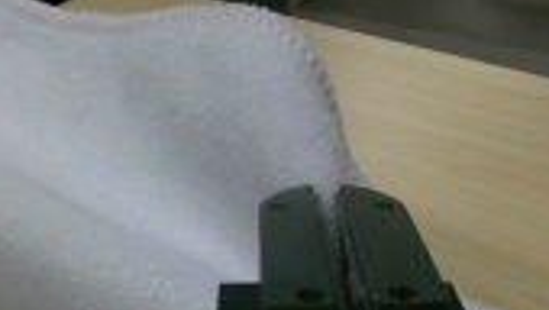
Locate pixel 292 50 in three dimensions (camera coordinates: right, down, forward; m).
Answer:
(0.004, -0.023, 0.157)

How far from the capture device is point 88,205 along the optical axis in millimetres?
163

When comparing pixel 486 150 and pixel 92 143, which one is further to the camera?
pixel 486 150

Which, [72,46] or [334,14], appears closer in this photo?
[72,46]

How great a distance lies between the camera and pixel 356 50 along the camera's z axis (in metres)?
0.526

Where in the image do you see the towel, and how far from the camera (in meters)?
[30,140], 0.182 meters

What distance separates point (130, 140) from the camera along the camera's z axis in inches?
6.72

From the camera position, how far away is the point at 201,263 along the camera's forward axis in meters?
0.141

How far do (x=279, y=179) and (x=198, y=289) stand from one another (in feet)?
0.086

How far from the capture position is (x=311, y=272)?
8.4 centimetres

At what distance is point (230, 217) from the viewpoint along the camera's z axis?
0.144 m

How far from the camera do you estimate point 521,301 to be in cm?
32.1

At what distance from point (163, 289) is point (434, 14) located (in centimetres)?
184.8

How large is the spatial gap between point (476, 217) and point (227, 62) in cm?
24.1

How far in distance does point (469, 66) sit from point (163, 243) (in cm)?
38.1

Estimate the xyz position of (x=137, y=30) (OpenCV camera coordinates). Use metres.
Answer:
(-0.036, -0.032, 0.186)

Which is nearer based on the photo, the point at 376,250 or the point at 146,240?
the point at 376,250

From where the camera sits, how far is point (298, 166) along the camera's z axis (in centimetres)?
13.4
